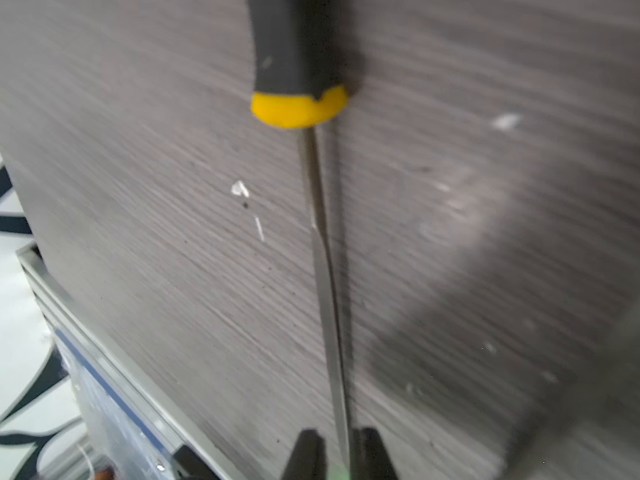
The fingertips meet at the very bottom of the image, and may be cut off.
Prompt: The yellow-and-black file @ column 324, row 273: how far above or below the gripper axis, as the wrist camera sees it? Roughly is fine. Reply in plain English.
Response: Around 4 cm up, I think.

